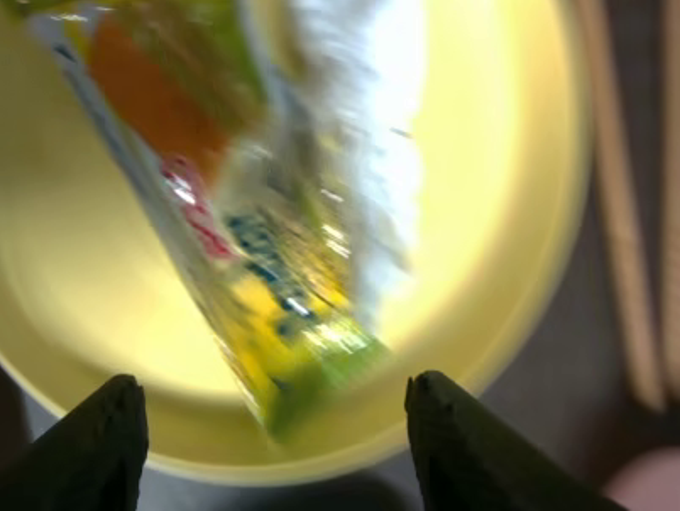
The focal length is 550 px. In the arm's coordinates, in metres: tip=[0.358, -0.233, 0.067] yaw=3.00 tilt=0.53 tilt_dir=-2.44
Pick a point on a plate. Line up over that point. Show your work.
Plate: pixel (73, 300)
Spot straight below the gripper: (186, 313)
Error right in the picture ≈ -0.029 m
Error up in the picture ≈ 0.007 m
Picture right, in the arm's axes = (cos(yaw), sin(yaw)) = (cos(3.00), sin(3.00)) = (-0.990, 0.141)
Picture up, in the arm's axes = (-sin(yaw), cos(yaw)) = (-0.141, -0.990)
Move = error right · picture right + error up · picture up = -0.029 · (-0.990, 0.141) + 0.007 · (-0.141, -0.990) = (0.028, -0.011) m
Goal = tip + move = (0.358, -0.233) + (0.028, -0.011) = (0.386, -0.244) m
Distance to move = √(0.028² + (-0.011)²) = 0.030 m
Lined up before moving (within 0.02 m)? 0.030 ≥ 0.02, so no
